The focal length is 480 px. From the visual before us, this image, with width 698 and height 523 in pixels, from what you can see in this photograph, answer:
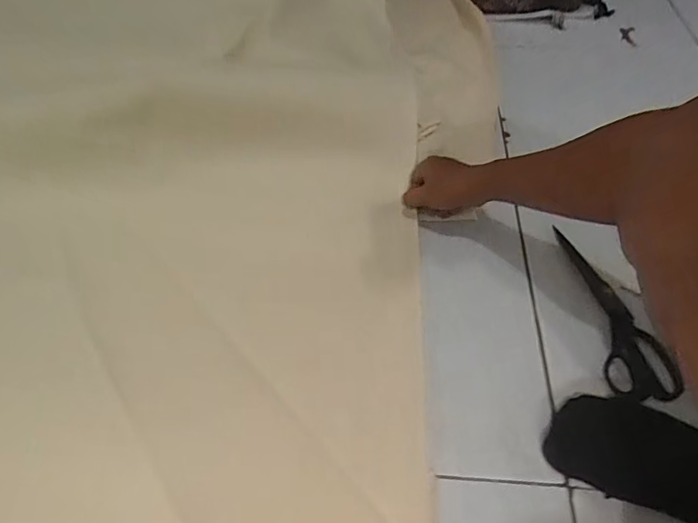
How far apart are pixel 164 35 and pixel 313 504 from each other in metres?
1.078

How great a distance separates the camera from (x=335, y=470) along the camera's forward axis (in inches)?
19.00

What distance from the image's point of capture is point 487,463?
489mm

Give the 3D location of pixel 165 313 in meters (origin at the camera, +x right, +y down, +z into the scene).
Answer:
(-0.215, 0.061, 0.563)

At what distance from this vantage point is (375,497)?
0.469 metres

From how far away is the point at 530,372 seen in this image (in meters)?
0.554

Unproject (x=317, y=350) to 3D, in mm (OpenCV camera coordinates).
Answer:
(-36, 102, 556)

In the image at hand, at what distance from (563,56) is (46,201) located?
3.353ft

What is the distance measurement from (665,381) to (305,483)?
40.7 cm

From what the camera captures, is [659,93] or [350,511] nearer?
[350,511]

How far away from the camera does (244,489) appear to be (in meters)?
0.466

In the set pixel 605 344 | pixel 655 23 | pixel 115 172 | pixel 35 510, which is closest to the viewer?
pixel 35 510

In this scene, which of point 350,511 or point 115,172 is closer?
point 350,511

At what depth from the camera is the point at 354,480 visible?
478 millimetres

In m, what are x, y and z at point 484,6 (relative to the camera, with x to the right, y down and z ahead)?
(0.288, -0.541, 1.030)

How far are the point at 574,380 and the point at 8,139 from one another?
0.804 m

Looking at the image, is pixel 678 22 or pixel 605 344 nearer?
pixel 605 344

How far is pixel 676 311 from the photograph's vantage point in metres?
0.276

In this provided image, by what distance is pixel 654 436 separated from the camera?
0.456 metres

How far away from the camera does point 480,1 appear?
103.5 centimetres

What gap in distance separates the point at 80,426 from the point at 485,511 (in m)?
0.407

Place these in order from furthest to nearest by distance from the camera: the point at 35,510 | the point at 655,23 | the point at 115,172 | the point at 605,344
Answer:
the point at 655,23, the point at 115,172, the point at 605,344, the point at 35,510

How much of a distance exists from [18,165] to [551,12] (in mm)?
1019
